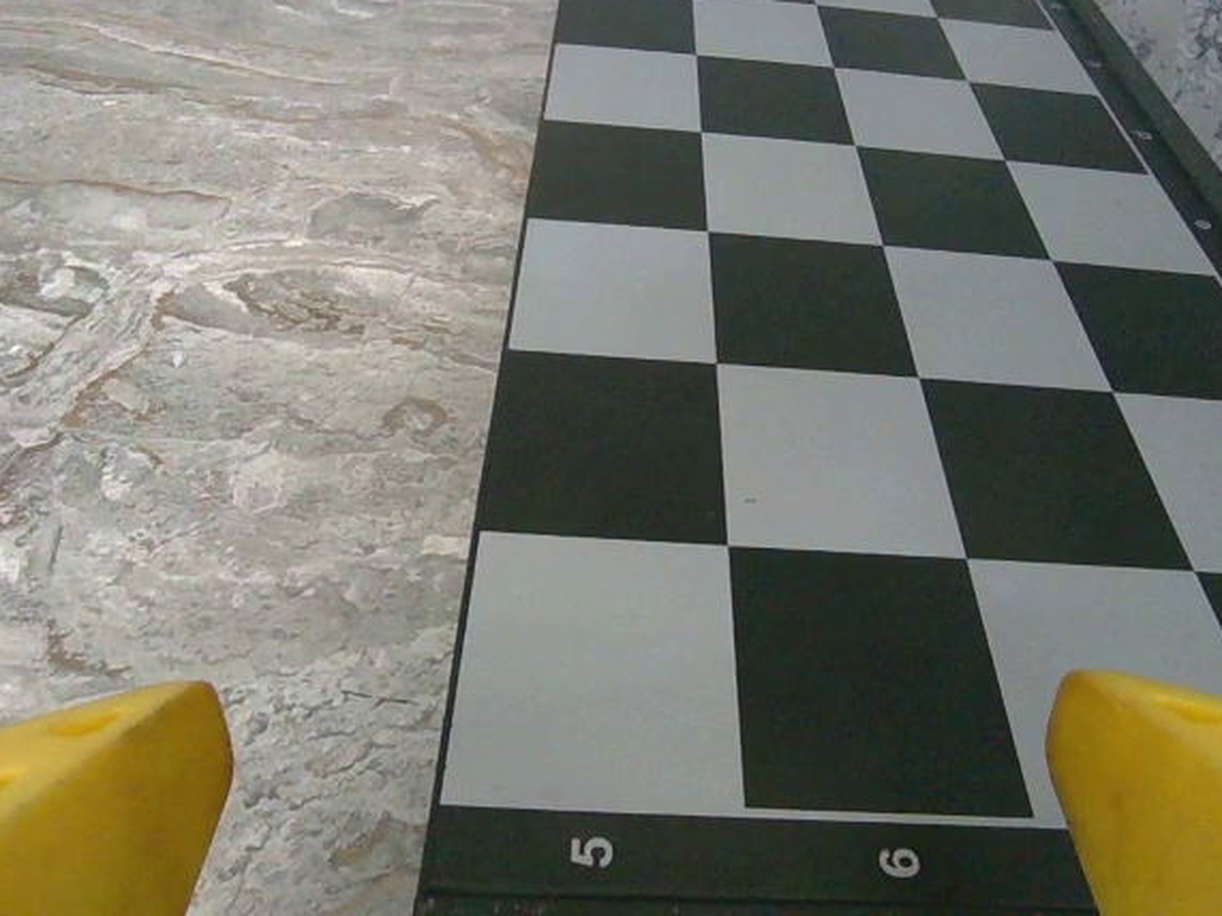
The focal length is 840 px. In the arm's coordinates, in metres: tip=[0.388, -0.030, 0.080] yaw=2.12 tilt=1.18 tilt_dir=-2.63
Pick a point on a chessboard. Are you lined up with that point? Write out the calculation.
Chessboard: at (844, 317)
Going straight down, the gripper lands at: (628, 787)
Error right in the image ≈ 0.045 m
Error up in the image ≈ 0.091 m
Image right, in the arm's axes = (cos(yaw), sin(yaw)) = (cos(2.12), sin(2.12)) = (-0.522, 0.853)
Image up, in the arm's axes = (-sin(yaw), cos(yaw)) = (-0.853, -0.522)
Move = error right × image right + error up × image up = 0.045 × (-0.522, 0.853) + 0.091 × (-0.853, -0.522) = (-0.101, -0.009) m
Goal = tip + move = (0.388, -0.030) + (-0.101, -0.009) = (0.287, -0.039) m
Distance to move = √((-0.101)² + (-0.009)²) = 0.101 m
Lined up (within 0.02 m)? 0.101 ≥ 0.02, so no
